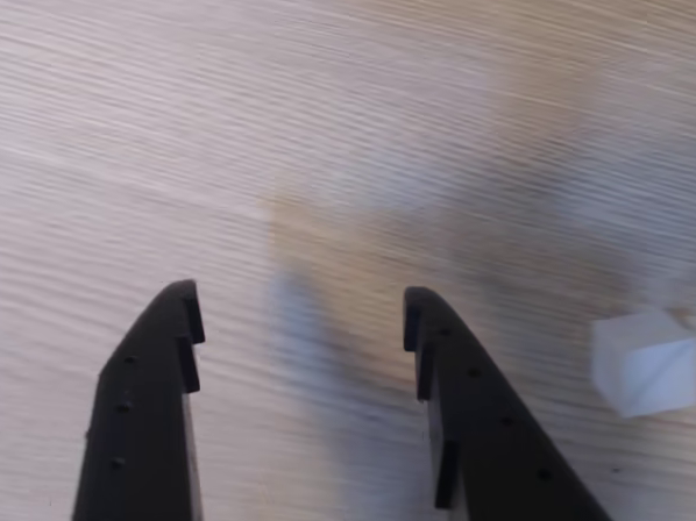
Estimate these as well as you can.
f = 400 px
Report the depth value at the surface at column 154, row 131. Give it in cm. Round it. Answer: 15 cm
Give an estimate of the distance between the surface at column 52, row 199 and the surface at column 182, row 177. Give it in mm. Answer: 49 mm
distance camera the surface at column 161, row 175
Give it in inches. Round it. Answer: 6 in
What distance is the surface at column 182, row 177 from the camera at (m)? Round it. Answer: 0.16 m
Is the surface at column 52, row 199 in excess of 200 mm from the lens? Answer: No
